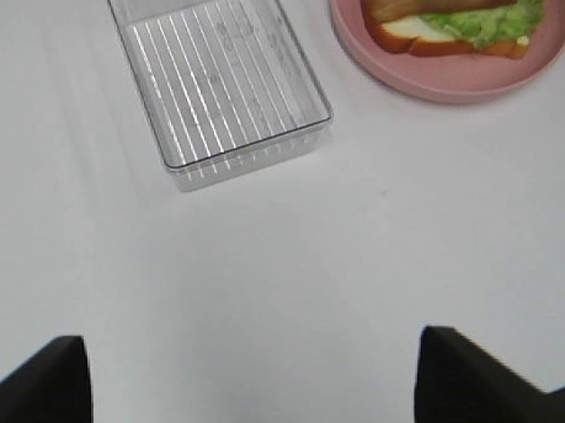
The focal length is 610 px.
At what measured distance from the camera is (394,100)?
0.52 m

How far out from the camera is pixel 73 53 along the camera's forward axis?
20.58 inches

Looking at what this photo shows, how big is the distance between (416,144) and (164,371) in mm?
268

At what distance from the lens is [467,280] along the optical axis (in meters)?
0.46

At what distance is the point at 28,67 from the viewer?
0.51 meters

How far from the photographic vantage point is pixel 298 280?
45.3cm

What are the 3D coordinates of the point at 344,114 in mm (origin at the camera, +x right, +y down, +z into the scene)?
(51, -81, 514)

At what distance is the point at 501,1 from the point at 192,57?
266 millimetres

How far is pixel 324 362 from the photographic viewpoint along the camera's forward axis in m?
0.43

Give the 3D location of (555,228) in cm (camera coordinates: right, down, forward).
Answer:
(20.9, 1.3, 48.2)

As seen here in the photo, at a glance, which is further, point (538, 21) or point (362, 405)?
point (538, 21)

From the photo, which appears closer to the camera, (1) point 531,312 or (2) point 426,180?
(1) point 531,312

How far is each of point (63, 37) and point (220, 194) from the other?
0.21 metres

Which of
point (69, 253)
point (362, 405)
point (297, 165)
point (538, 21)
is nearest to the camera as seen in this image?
point (362, 405)

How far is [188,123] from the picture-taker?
1.645 ft

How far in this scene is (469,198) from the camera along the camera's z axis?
0.49m

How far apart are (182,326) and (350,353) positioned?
121mm

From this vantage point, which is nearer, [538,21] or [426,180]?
[426,180]

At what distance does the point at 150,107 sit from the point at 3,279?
17.2 centimetres

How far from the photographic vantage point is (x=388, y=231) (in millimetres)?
473

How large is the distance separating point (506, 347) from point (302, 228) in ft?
0.55

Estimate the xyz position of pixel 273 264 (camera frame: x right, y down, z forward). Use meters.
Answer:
(-0.007, 0.040, 0.457)

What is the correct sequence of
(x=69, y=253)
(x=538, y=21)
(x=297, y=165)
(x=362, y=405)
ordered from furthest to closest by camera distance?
(x=538, y=21) > (x=297, y=165) > (x=69, y=253) > (x=362, y=405)
